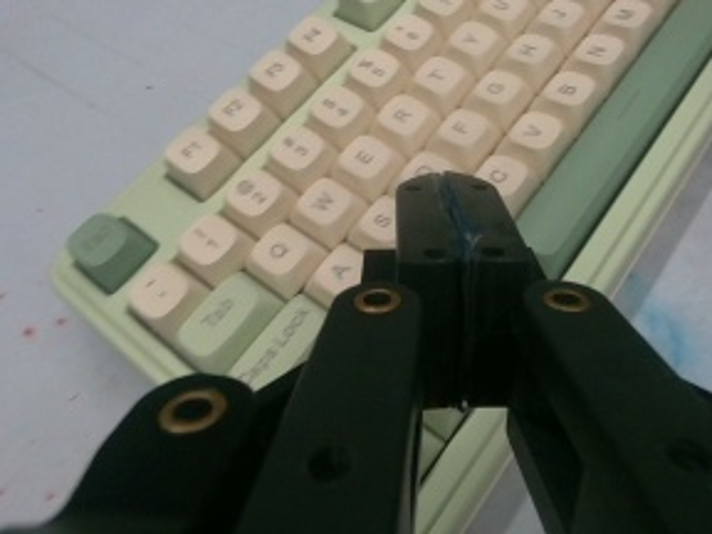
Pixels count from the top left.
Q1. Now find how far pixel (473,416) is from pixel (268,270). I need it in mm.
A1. roughly 66 mm

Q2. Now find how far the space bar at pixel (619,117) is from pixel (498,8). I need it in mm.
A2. roughly 60 mm

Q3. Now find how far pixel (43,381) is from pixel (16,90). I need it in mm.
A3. roughly 167 mm

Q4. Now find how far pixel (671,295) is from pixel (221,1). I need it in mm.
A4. roughly 250 mm

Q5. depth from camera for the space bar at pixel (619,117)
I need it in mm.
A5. roughly 146 mm

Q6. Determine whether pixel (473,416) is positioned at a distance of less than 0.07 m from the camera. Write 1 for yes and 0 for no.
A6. 0

